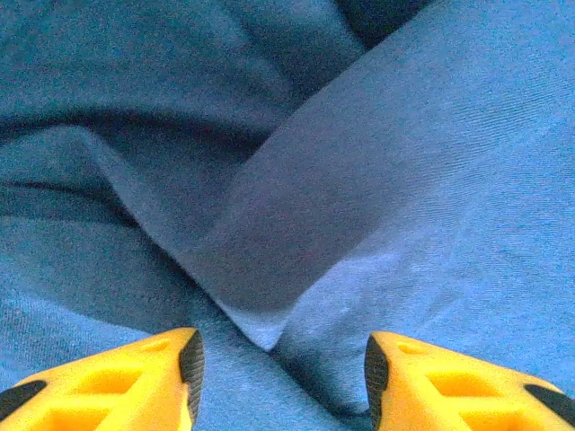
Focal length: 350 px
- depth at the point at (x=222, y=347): 4.2 in
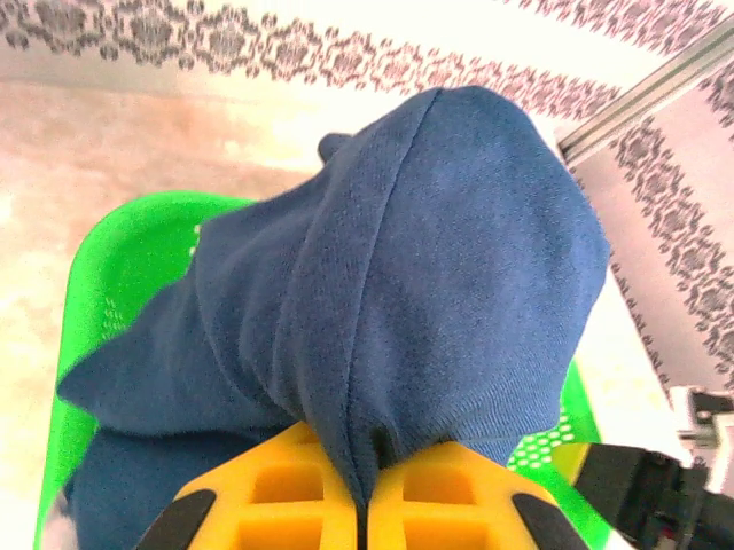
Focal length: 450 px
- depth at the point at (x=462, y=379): 2.8 in
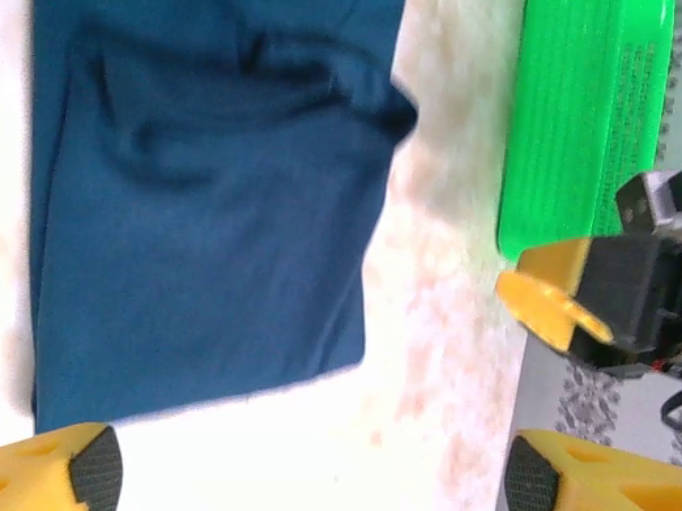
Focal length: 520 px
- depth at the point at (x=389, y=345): 16.5 in
